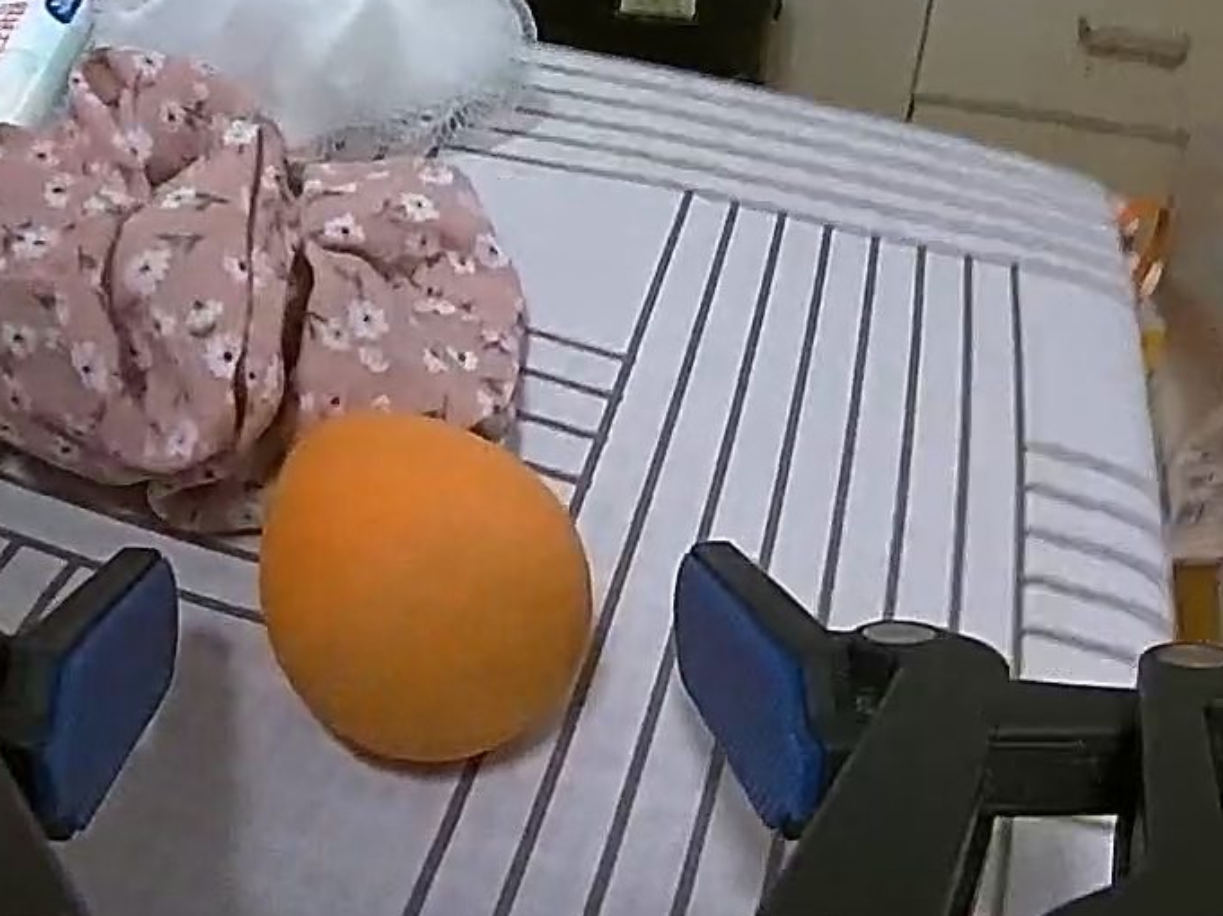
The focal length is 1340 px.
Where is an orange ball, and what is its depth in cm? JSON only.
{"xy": [421, 584], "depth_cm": 13.7}
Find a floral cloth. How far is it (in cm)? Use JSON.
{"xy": [187, 268], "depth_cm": 18.0}
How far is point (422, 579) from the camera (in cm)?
13.7
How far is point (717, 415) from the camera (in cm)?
22.1
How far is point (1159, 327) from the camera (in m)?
0.97
